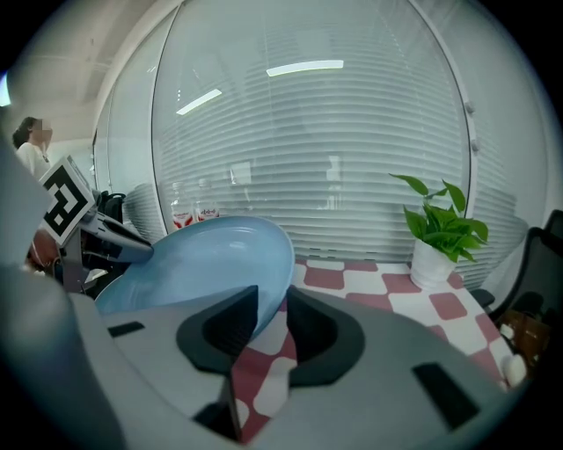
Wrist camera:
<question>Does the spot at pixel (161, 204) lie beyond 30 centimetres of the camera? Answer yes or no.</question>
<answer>Yes</answer>
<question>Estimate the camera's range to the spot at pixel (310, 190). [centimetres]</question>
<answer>Roughly 31.1 centimetres from the viewpoint.</answer>
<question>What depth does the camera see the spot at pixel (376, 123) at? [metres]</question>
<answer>I'd estimate 0.208 metres.</answer>
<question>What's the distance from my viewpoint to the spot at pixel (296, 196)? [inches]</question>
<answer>Estimated at 12.8 inches.</answer>
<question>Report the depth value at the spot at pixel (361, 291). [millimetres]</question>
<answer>I'd estimate 212 millimetres.</answer>
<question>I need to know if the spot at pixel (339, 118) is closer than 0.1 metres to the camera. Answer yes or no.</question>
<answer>No</answer>
